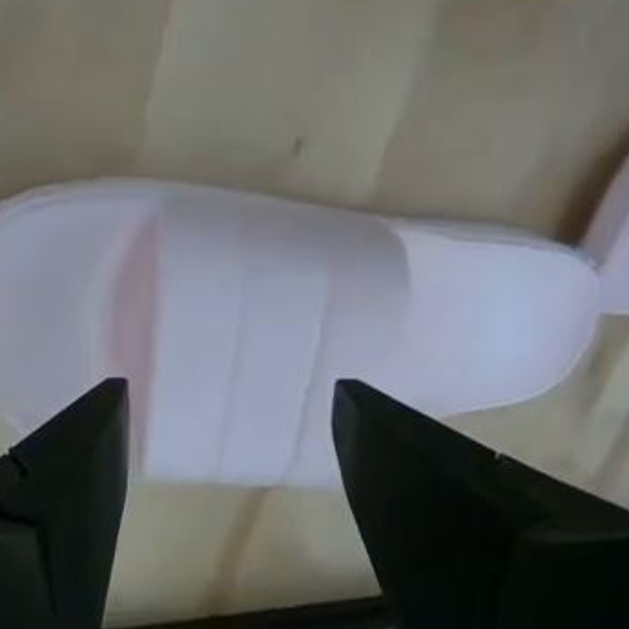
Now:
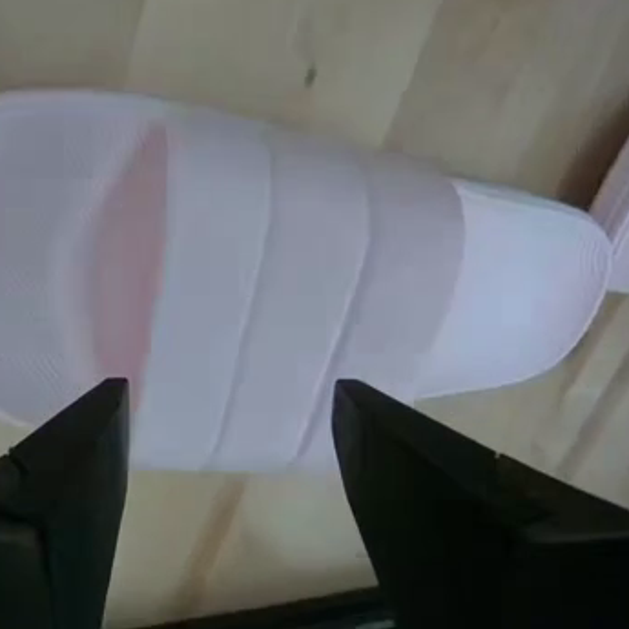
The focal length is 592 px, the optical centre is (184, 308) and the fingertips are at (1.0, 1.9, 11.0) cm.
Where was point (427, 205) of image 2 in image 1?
[372, 253]
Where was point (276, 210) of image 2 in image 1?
[248, 265]
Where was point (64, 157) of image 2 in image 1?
[84, 237]
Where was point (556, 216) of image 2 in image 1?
[524, 250]
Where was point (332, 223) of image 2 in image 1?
[292, 274]
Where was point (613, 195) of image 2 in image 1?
[603, 226]
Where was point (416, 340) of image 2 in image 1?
[391, 362]
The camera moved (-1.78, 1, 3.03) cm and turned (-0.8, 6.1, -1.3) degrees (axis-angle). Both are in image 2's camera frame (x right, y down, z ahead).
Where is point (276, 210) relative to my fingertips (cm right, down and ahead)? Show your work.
In image 1: (248, 265)
Lens distortion: small
Without the rotation = (248, 265) rotated by (0.8, -6.1, 1.3) degrees = (186, 258)
Shift in x = 186 − 276 = -90 px
Pixels from centre = 186 − 184 = 2 px
Depth = (focal length × move right − pixels from centre × move ahead) / shift = (592 × (-1.78) − 2 × 3.03) / (-90) = (-1053.76 − 6.06) / (-90) = -1059.82 / (-90) = 11.8 cm
Right of the camera = (x − centre x) × depth / focal length = (276 − 184) × 11.8 / 592 = 1.8 cm
Down from the camera = (y − centre y) × depth / focal length = (210 − 308) × 11.8 / 592 = -2.0 cm
From the fingertips = (right, down, depth) − fingertips = (1.8, -2.0, 11.8) − (1.0, 1.9, 11.0) = (0.8, -3.9, 0.8) cm
Is that point where the fingertips would close? no
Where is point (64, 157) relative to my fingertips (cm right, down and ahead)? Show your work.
In image 1: (84, 237)
Lens distortion: small
Without the rotation = (84, 237) rotated by (0.8, -6.1, 1.3) degrees = (19, 224)
Shift in y = 224 − 157 = 67 px
Pixels from centre = 224 − 308 = -84 px
Depth = (focal length × move down − pixels from centre × move ahead) / shift = (592 × 1 − (-84) × 3.03) / 67 = (592 − (-254.52)) / 67 = 846.52 / 67 = 12.6 cm
Right of the camera = (x − centre x) × depth / focal length = (64 − 184) × 12.6 / 592 = -2.6 cm
Down from the camera = (y − centre y) × depth / focal length = (157 − 308) × 12.6 / 592 = -3.2 cm
From the fingertips = (right, down, depth) − fingertips = (-2.6, -3.2, 12.6) − (1.0, 1.9, 11.0) = (-3.6, -5.1, 1.6) cm
Is that point where the fingertips would close? no
